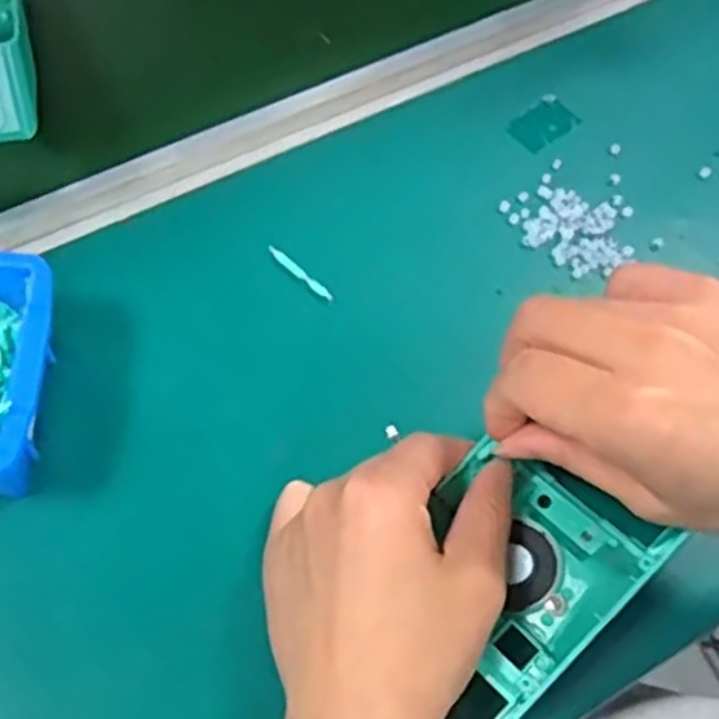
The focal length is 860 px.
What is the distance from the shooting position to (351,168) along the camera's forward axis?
450mm

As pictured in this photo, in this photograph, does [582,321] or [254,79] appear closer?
[582,321]

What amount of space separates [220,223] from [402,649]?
0.759 ft

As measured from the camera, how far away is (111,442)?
14.63 inches

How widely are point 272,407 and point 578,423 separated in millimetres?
147

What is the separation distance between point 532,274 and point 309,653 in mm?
226

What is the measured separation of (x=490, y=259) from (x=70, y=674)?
27.2 cm

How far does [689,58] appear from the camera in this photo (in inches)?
20.22

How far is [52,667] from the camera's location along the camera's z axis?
336 mm

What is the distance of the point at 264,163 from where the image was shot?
449mm

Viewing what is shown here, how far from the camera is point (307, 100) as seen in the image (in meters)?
0.47

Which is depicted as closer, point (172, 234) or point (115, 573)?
point (115, 573)

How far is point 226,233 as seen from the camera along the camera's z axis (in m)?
0.42

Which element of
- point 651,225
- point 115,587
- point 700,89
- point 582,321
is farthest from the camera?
point 700,89

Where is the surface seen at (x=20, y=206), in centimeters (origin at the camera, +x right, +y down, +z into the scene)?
(-17.2, -7.8, 42.7)

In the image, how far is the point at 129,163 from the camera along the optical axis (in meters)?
0.45

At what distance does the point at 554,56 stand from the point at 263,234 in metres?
0.21

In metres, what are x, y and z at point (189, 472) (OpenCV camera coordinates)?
(-0.074, 0.049, 0.370)

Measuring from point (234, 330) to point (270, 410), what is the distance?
4.4 cm

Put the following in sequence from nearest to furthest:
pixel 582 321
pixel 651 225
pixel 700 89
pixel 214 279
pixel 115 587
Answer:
pixel 582 321 → pixel 115 587 → pixel 214 279 → pixel 651 225 → pixel 700 89

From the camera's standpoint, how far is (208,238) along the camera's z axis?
0.42 meters

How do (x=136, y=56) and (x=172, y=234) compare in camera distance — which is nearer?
(x=172, y=234)

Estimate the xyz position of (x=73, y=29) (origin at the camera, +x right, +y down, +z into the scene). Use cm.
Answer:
(-16.7, -19.2, 49.4)
